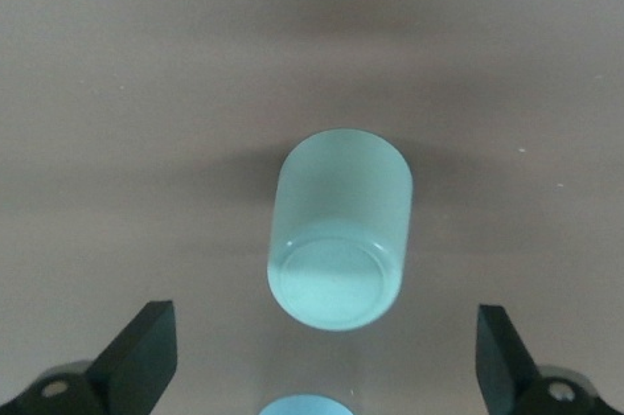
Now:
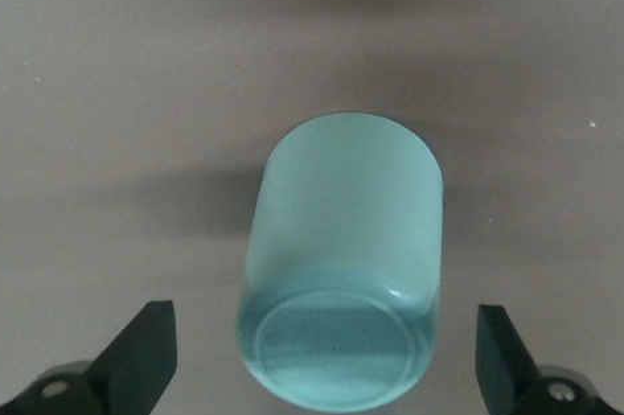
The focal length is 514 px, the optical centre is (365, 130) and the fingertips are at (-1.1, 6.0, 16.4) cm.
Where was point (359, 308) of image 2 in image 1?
[352, 251]
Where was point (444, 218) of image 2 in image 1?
[413, 217]
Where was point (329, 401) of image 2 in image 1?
[325, 319]
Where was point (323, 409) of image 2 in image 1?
[321, 325]
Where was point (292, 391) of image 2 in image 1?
[300, 310]
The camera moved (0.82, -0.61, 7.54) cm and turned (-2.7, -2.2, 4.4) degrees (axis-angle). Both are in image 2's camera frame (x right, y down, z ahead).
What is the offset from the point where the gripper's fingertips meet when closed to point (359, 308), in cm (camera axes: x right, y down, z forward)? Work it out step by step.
Match in image 1: (352, 251)
Lens distortion: small
Without the rotation = (352, 251) rotated by (2.7, 2.2, -4.4) degrees = (380, 226)
Disparity in y = 226 - 308 = -82 px
Pixels from centre = 226 - 130 = 96 px
Depth = (focal length · move down - pixels from centre · move ahead) / disparity = (514 · (-0.61) - 96 · 7.54) / (-82) = (-313.54 - 723.84) / (-82) = -1037.38 / (-82) = 12.7 cm
Right of the camera = (x - centre x) · depth / focal length = (359 - 365) · 12.7 / 514 = -0.1 cm
Down from the camera = (y - centre y) · depth / focal length = (308 - 130) · 12.7 / 514 = 4.4 cm
Offset = (right, down, depth) - fingertips = (-0.1, 4.4, 12.7) - (-1.1, 6.0, 16.4) = (1.0, -1.6, -3.7) cm
Is that point where the fingertips would close? no
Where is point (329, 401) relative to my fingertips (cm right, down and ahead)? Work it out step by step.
Match in image 1: (325, 319)
Lens distortion: small
Without the rotation = (325, 319) rotated by (2.7, 2.2, -4.4) degrees = (359, 293)
Disparity in y = 293 - 401 = -108 px
Pixels from centre = 293 - 130 = 163 px
Depth = (focal length · move down - pixels from centre · move ahead) / disparity = (514 · (-0.61) - 163 · 7.54) / (-108) = (-313.54 - 1229.02) / (-108) = -1542.56 / (-108) = 14.3 cm
Right of the camera = (x - centre x) · depth / focal length = (329 - 365) · 14.3 / 514 = -1.0 cm
Down from the camera = (y - centre y) · depth / focal length = (401 - 130) · 14.3 / 514 = 7.5 cm
Offset = (right, down, depth) - fingertips = (-1.0, 7.5, 14.3) - (-1.1, 6.0, 16.4) = (0.1, 1.5, -2.1) cm
Is that point where the fingertips would close? maybe
